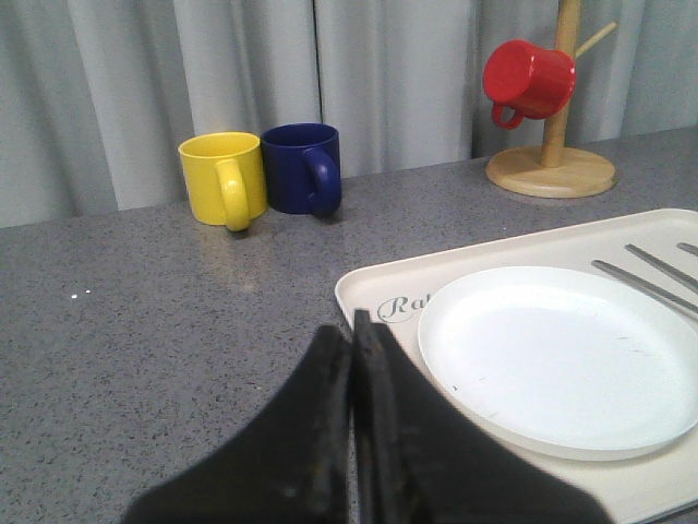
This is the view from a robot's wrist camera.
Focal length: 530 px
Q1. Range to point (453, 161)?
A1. 723 millimeters.

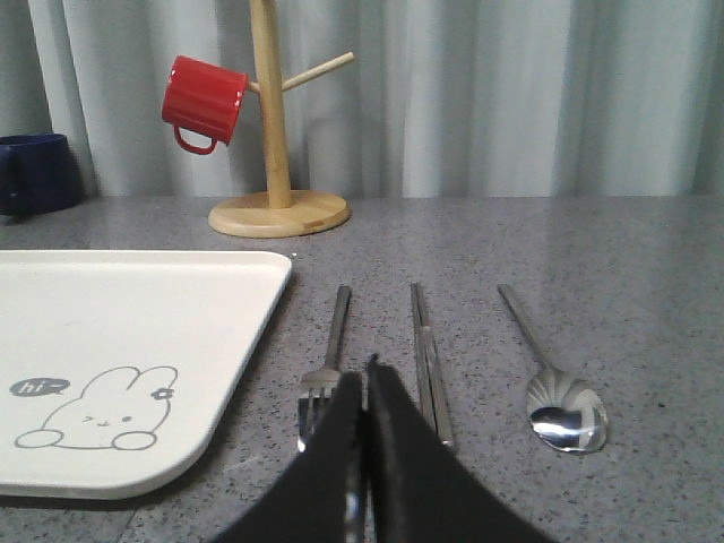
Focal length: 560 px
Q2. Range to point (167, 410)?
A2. 285 millimeters.

